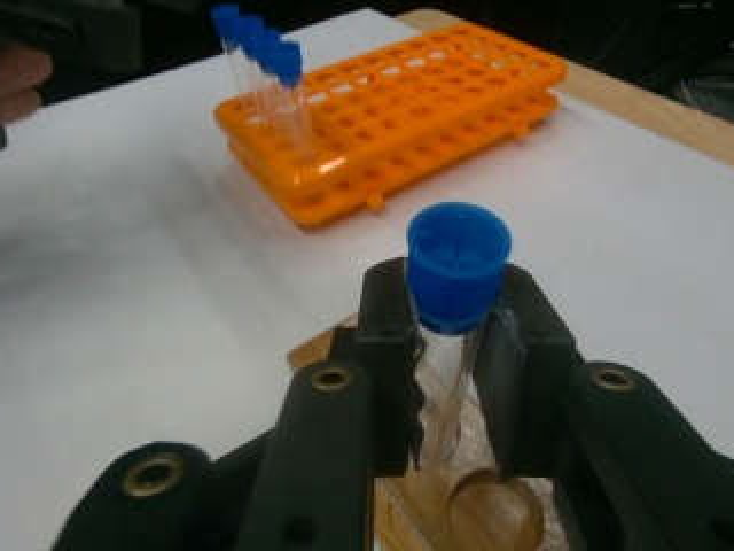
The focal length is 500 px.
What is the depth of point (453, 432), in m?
0.109
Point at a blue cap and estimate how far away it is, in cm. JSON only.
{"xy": [459, 242], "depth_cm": 7.3}
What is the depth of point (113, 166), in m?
0.395
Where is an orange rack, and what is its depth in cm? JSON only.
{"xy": [423, 99], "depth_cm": 34.7}
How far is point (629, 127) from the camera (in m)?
0.397
